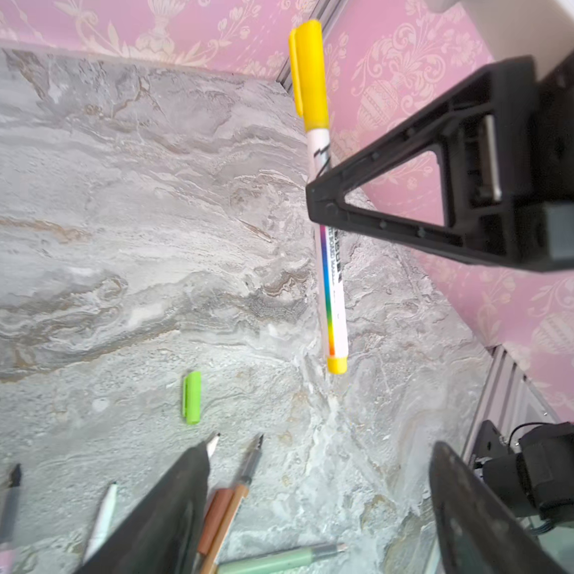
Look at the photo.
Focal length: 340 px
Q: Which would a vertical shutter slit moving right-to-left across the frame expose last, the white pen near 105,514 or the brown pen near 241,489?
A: the white pen
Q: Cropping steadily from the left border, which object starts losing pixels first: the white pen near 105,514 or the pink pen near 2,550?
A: the pink pen
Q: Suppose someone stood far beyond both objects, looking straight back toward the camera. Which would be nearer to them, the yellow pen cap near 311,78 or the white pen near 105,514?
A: the white pen
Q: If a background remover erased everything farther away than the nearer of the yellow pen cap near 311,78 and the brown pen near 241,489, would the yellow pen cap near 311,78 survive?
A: yes
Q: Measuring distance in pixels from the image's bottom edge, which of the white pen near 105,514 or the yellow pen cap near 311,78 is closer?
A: the white pen
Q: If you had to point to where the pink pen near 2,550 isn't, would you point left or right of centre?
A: right
